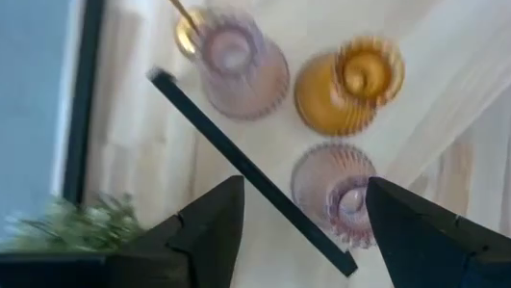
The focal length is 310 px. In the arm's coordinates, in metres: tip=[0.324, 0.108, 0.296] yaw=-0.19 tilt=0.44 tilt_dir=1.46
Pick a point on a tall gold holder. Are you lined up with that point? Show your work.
Tall gold holder: pixel (351, 78)
Where the gripper would land: (298, 174)
Error right in the picture ~ 0.027 m
Error up in the picture ~ 0.055 m
Picture right, in the arm's axes = (cos(yaw), sin(yaw)) = (cos(-0.19), sin(-0.19)) = (0.982, -0.189)
Picture up, in the arm's axes = (-sin(yaw), cos(yaw)) = (0.189, 0.982)
Move = error right * picture right + error up * picture up = 0.027 * (0.982, -0.189) + 0.055 * (0.189, 0.982) = (0.037, 0.049) m
New position = tip + move = (0.324, 0.108) + (0.037, 0.049) = (0.361, 0.157) m
Length of the move = sqrt(0.037**2 + 0.049**2) = 0.061 m
Lined up (within 0.02 m)? 0.061 >= 0.02, so no
